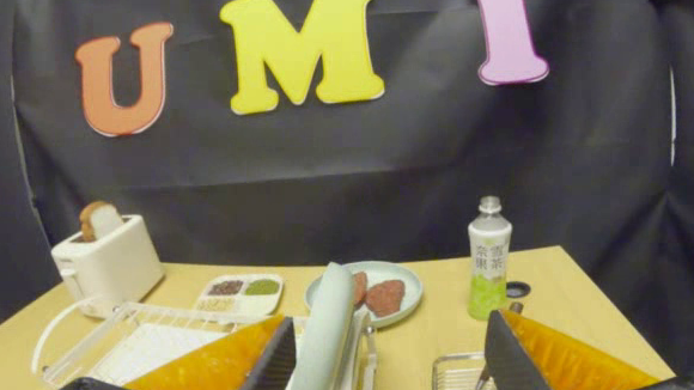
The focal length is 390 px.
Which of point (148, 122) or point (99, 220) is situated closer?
point (99, 220)

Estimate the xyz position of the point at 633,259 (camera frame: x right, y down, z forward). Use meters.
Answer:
(0.732, 0.212, 0.786)

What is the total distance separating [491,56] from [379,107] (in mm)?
269

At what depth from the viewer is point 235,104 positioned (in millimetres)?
812

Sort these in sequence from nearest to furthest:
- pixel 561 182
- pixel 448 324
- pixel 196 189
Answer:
pixel 448 324
pixel 561 182
pixel 196 189

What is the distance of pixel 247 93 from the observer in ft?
2.639

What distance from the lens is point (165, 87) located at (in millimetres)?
806

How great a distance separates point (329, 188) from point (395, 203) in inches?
5.87

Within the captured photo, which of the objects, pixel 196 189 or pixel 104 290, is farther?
pixel 196 189

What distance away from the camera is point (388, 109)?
785mm

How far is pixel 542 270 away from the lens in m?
0.646

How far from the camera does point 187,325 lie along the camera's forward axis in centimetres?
57.0

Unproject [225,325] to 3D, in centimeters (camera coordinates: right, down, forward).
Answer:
(-20.2, 24.6, 57.4)

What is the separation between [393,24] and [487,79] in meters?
0.241

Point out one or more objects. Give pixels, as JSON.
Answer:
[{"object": "plate", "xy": [321, 348]}]

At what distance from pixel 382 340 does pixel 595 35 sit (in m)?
0.845

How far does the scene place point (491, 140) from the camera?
30.64 inches

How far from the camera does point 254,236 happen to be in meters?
0.896
